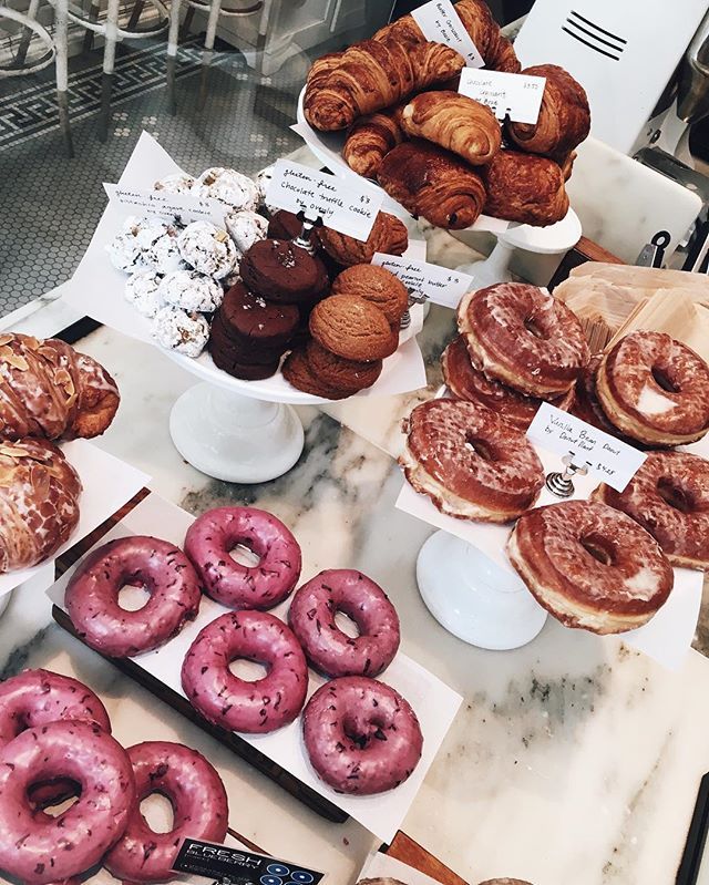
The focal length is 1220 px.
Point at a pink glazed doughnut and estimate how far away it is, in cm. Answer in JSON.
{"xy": [122, 573], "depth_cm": 82.0}
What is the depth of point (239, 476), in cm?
98.4
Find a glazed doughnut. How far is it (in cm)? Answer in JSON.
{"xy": [589, 565], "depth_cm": 79.5}
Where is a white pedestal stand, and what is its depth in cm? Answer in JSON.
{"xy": [235, 434], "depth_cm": 98.7}
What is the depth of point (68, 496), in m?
0.743
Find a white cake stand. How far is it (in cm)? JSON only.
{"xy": [475, 595], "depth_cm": 93.4}
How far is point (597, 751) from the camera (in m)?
0.918
